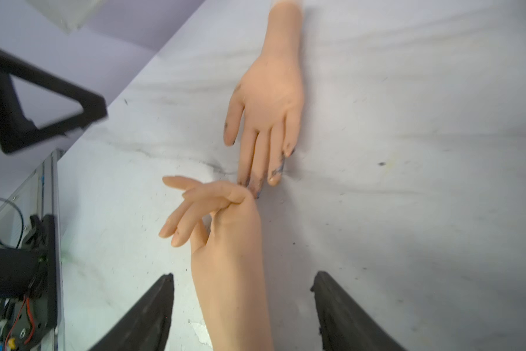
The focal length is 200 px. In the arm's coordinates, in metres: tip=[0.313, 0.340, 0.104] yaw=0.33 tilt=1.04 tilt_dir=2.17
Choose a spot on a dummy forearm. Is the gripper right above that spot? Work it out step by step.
Dummy forearm: at (285, 15)
Spot straight below the gripper: (285, 288)
Offset right in the image ≈ 0.040 m
Offset up in the image ≈ 0.283 m
Image right, in the arm's axes = (cos(yaw), sin(yaw)) = (cos(0.33), sin(0.33)) = (0.946, 0.324)
Image up, in the arm's axes = (-sin(yaw), cos(yaw)) = (-0.324, 0.946)
Move = offset right × image right + offset up × image up = 0.040 × (0.946, 0.324) + 0.283 × (-0.324, 0.946) = (-0.054, 0.281) m
New position = tip + move = (0.313, 0.340) + (-0.054, 0.281) = (0.259, 0.621) m
Distance to move = √((-0.054)² + 0.281²) = 0.286 m
Lined up (within 0.02 m)? 0.286 ≥ 0.02, so no
